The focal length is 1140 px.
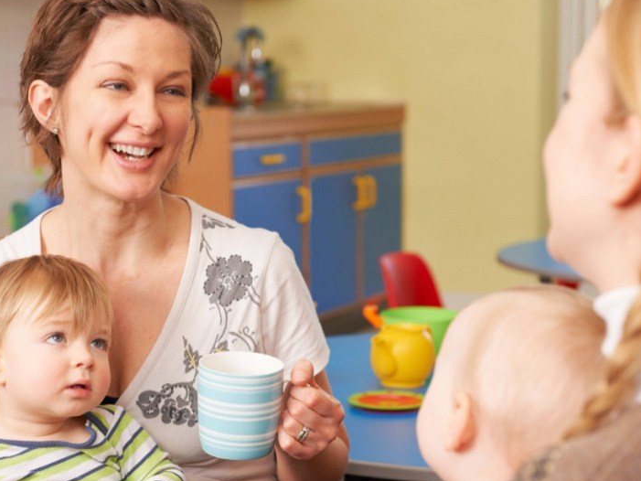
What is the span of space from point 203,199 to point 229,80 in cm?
109

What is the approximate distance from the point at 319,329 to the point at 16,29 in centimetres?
293

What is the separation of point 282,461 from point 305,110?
12.4 ft

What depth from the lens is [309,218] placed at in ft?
17.2

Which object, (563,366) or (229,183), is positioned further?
(229,183)

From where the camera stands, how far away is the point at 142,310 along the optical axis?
67.7 inches

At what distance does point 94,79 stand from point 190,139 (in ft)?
1.13

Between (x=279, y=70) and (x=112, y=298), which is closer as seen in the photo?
(x=112, y=298)

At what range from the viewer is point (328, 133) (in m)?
5.39

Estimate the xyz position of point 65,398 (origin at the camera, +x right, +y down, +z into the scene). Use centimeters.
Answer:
(-33, 20, 146)

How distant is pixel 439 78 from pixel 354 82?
1.59 feet

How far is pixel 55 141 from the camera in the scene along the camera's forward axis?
180 cm

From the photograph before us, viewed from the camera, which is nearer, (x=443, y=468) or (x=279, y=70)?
(x=443, y=468)

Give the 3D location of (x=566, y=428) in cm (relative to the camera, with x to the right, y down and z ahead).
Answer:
(18, 14, 84)

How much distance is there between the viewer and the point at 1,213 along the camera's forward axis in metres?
4.19

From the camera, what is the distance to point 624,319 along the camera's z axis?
84cm

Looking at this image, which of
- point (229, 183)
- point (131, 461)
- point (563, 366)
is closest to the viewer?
point (563, 366)

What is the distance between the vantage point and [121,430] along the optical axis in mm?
1569

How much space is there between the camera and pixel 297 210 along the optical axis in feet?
17.0

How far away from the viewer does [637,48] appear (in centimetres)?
81

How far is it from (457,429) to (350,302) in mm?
4661

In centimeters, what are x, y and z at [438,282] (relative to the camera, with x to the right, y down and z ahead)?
(62, 22, 602)

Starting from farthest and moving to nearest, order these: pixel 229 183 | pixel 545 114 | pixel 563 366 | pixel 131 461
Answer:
pixel 545 114, pixel 229 183, pixel 131 461, pixel 563 366
